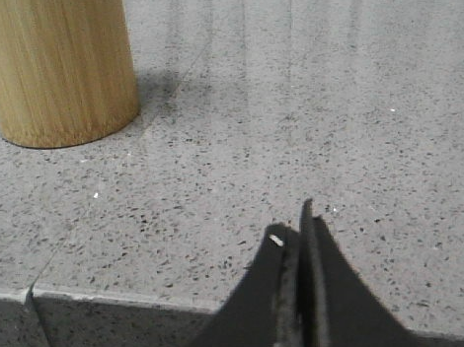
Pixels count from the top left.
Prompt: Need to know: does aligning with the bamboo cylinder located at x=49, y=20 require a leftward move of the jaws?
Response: yes

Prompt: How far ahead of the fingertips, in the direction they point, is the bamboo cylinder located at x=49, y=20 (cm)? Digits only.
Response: 14.2

